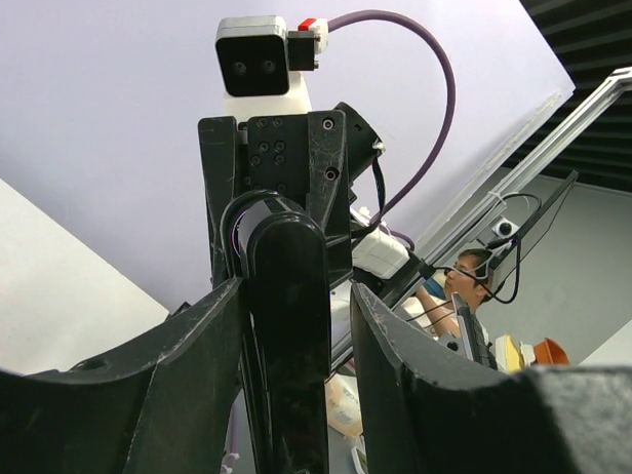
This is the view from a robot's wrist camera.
nearer to lens (the spot at pixel [631, 321] / the spot at pixel [627, 174]): The spot at pixel [631, 321]
the spot at pixel [20, 281] depth: 20.6 inches
camera-to-spot at pixel [591, 281] distance: 110.6 inches
